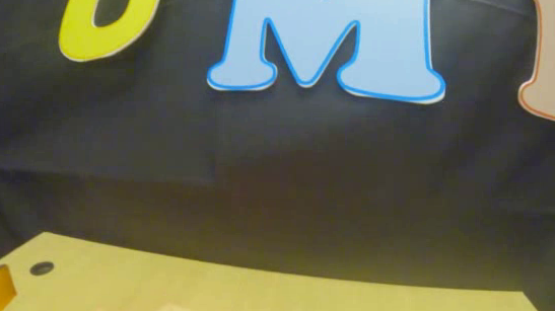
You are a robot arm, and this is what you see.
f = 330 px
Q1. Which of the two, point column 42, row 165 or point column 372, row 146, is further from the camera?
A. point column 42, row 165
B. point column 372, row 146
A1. A. point column 42, row 165

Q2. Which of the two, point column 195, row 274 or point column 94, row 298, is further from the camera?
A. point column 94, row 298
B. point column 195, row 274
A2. B. point column 195, row 274

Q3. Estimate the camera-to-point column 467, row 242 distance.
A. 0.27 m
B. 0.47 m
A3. B. 0.47 m

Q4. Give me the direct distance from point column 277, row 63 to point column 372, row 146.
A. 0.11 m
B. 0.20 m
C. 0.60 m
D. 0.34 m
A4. B. 0.20 m

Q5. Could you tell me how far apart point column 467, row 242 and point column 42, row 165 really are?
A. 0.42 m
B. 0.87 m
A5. B. 0.87 m

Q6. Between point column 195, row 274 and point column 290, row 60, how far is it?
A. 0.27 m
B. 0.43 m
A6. B. 0.43 m

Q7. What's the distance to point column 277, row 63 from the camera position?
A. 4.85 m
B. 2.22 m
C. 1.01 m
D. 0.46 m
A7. D. 0.46 m

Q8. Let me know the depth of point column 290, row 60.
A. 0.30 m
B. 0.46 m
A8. B. 0.46 m

